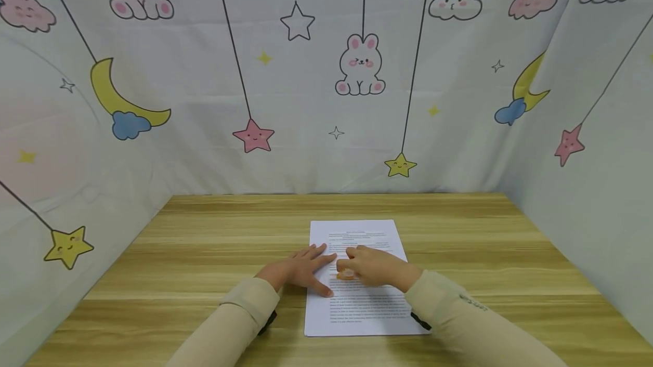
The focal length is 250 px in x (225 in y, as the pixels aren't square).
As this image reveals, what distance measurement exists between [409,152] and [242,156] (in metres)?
0.461

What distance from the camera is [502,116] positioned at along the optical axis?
2.034 ft

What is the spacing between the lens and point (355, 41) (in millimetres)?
546

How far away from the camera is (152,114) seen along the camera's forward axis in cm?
63.1

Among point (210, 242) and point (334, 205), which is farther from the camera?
point (334, 205)

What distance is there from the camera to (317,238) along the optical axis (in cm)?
61.6

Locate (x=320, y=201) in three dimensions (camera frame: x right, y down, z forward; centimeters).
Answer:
(-1.7, 5.7, 73.9)

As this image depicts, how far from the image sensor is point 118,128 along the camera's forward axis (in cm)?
59.5

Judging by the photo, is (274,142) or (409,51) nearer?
(409,51)

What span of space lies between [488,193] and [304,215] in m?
0.570

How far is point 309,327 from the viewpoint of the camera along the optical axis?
439 mm

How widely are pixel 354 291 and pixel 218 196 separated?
0.504m

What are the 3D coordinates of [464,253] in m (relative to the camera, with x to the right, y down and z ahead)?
(0.307, 0.172, 0.564)

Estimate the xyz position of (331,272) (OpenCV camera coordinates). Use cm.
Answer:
(1.0, 20.7, 53.2)

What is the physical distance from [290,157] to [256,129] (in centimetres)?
12.2

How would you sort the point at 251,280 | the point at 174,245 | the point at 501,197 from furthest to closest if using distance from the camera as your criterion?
the point at 501,197 → the point at 174,245 → the point at 251,280

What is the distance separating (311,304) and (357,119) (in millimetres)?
477

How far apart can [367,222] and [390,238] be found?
0.246 ft

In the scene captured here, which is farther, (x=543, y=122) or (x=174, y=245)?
(x=543, y=122)

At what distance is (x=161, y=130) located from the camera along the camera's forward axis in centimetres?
65.5

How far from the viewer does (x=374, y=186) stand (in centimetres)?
77.6

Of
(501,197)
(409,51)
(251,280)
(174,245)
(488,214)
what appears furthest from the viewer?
(501,197)

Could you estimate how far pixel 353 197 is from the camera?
75.8 centimetres
